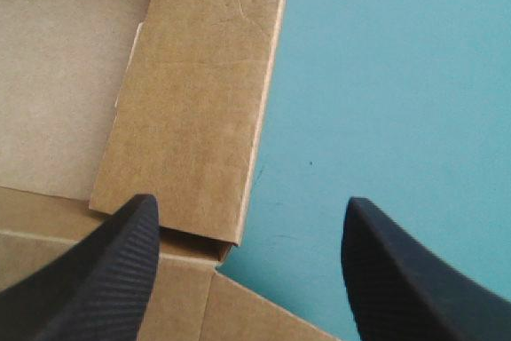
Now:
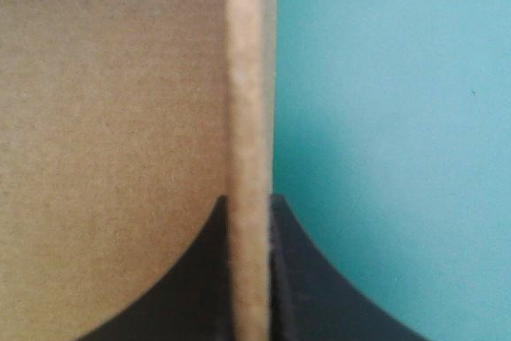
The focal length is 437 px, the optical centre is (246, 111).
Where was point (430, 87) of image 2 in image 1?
out of view
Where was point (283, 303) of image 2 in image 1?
on the gripper
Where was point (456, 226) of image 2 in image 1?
[310, 51]
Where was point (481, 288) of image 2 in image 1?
[322, 93]
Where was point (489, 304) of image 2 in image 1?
[326, 104]
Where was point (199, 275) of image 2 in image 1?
on the gripper
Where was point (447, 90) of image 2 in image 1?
out of view
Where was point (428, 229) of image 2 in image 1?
[291, 52]
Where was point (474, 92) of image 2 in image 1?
out of view
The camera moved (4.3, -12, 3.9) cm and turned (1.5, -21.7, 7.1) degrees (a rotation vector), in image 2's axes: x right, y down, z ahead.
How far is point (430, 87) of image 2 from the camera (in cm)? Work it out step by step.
Match in image 1: out of view, so can't triangulate
Estimated depth ~ 28.8 cm
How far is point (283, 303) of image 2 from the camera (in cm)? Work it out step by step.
Match in image 1: it moves with the camera, so can't triangulate
Estimated depth ~ 7.2 cm
